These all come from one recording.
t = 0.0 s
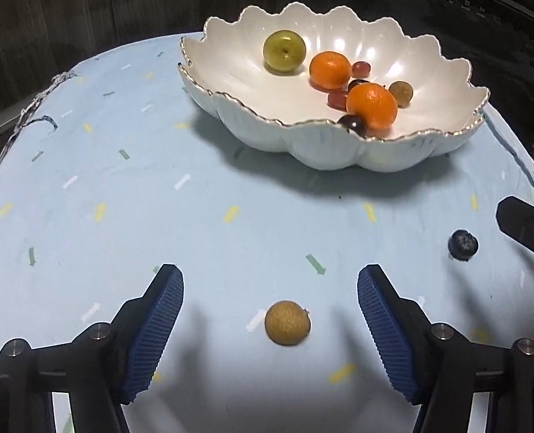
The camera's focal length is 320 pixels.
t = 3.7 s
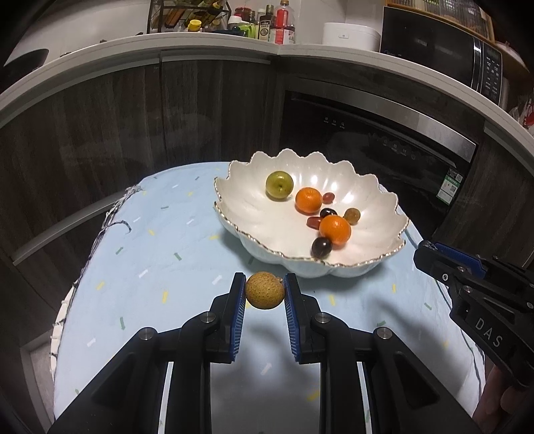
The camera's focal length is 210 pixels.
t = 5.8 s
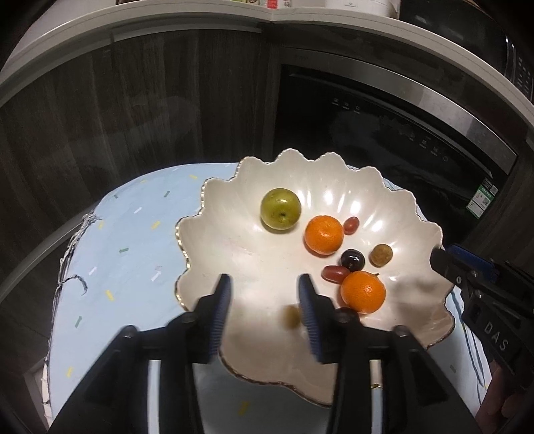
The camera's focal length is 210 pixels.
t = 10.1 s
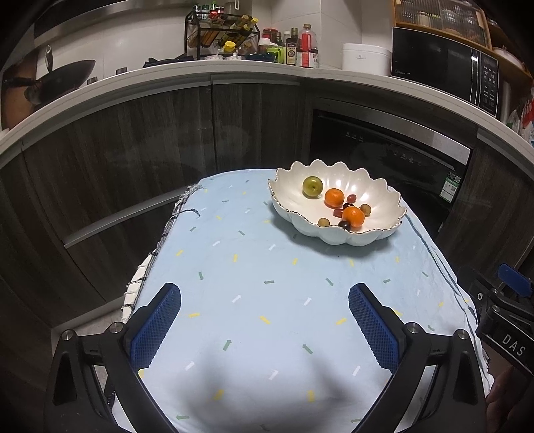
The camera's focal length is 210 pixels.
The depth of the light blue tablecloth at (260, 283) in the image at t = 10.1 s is 291 millimeters.
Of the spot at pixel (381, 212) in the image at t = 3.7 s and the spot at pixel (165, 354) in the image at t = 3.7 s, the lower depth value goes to the spot at pixel (165, 354) in the image at t = 3.7 s.
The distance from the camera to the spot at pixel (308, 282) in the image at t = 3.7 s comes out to 242 millimeters.
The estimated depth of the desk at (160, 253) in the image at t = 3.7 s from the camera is 252 millimeters.
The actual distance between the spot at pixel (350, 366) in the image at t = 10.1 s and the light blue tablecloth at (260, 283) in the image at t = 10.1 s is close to 171 millimeters.
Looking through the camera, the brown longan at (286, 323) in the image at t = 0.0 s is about 148 millimeters away.
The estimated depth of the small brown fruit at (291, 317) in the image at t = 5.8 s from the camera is 180 millimeters.
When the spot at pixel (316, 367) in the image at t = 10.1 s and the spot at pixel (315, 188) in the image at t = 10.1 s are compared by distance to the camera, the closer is the spot at pixel (316, 367) in the image at t = 10.1 s.
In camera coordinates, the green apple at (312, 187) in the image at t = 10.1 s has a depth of 448 millimeters.
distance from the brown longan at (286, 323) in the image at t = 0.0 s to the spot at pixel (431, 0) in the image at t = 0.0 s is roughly 544 millimeters
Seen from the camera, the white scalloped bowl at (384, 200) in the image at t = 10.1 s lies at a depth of 408 millimeters.
